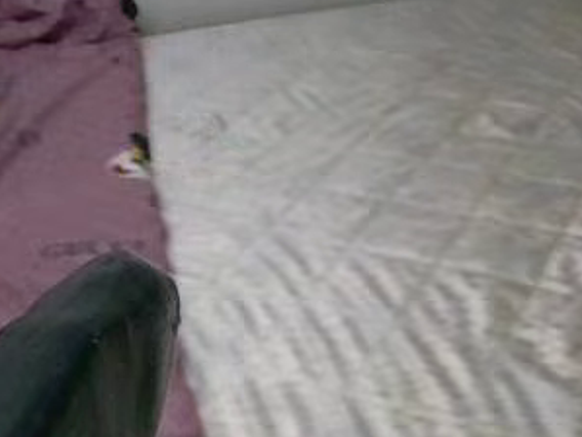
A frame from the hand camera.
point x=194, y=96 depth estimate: 117 centimetres.
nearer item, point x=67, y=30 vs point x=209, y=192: Point x=209, y=192.
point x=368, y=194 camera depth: 90 centimetres.
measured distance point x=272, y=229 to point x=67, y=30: 61 centimetres.
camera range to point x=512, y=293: 72 centimetres.
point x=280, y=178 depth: 94 centimetres.
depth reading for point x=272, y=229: 86 centimetres.
